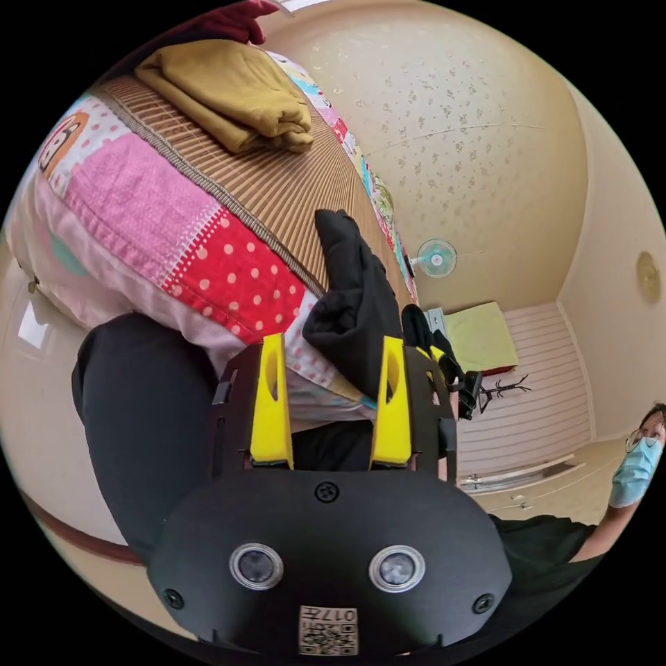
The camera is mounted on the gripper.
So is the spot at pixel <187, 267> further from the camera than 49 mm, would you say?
yep
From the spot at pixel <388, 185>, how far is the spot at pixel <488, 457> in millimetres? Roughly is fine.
3457 mm
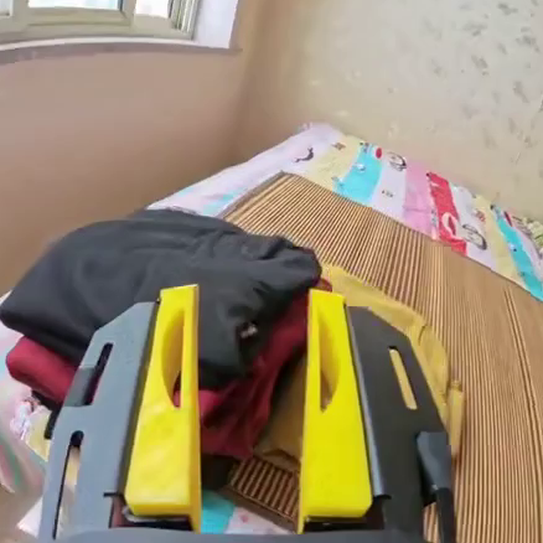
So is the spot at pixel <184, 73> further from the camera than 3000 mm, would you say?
nope
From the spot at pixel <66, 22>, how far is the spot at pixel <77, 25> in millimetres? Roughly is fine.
48 mm
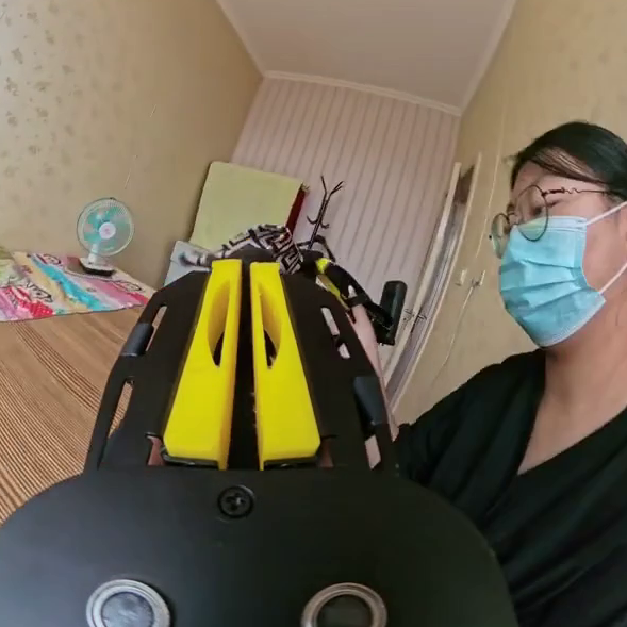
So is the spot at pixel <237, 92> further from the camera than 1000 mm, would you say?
yep
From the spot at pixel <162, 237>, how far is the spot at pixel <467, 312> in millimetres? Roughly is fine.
2636 mm
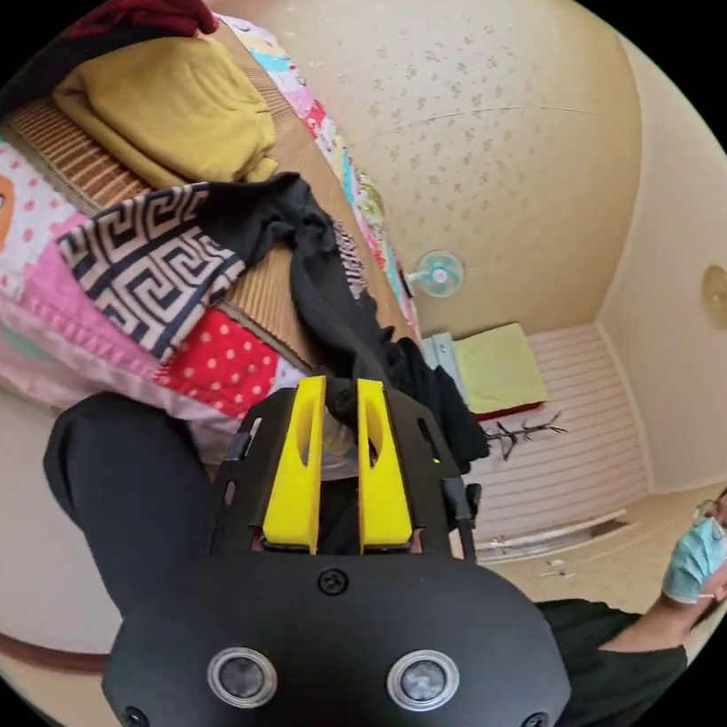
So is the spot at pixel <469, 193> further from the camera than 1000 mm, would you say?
yep
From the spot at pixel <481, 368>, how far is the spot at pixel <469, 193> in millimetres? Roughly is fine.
1913 mm
